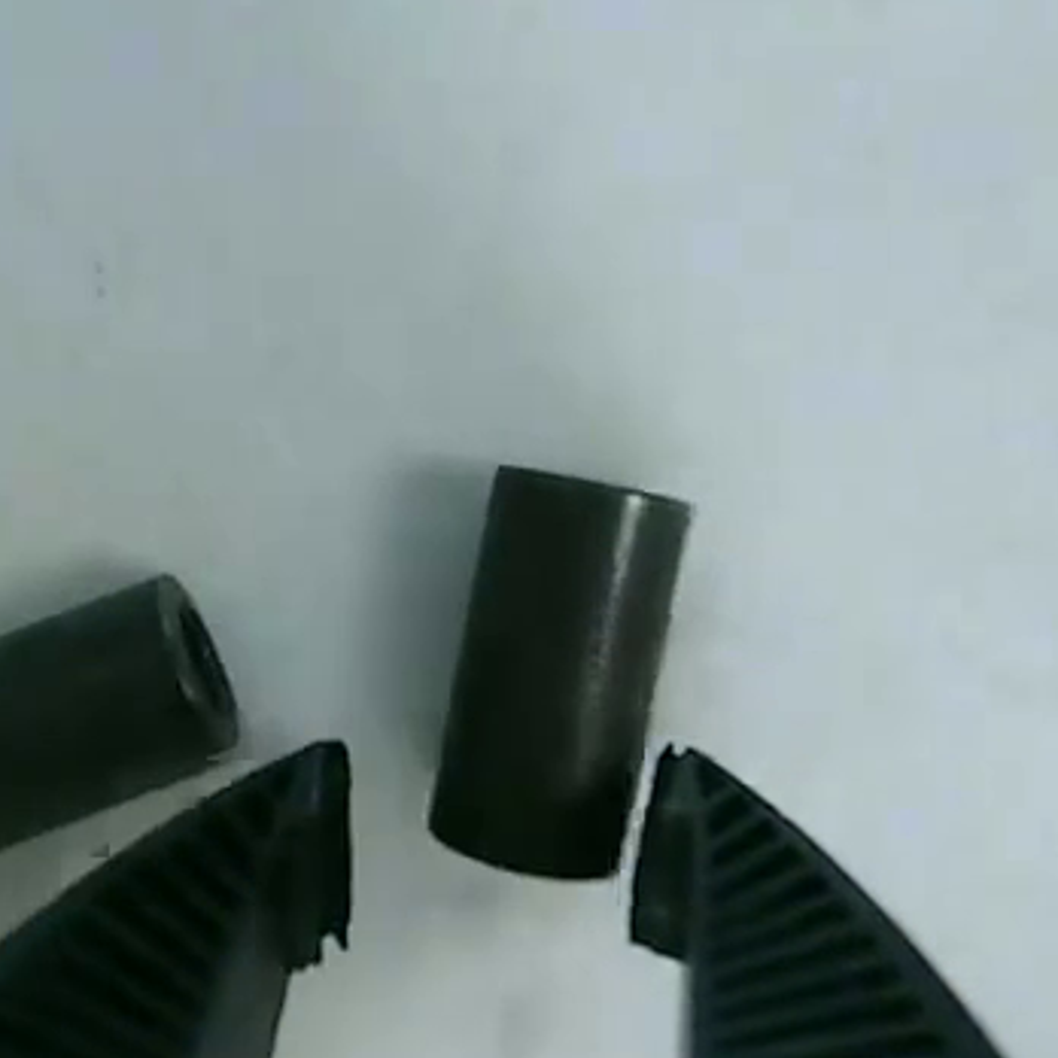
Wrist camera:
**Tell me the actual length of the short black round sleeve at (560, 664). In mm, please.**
About 39 mm

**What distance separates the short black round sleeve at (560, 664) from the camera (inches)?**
About 5 in

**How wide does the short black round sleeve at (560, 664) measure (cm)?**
About 2 cm

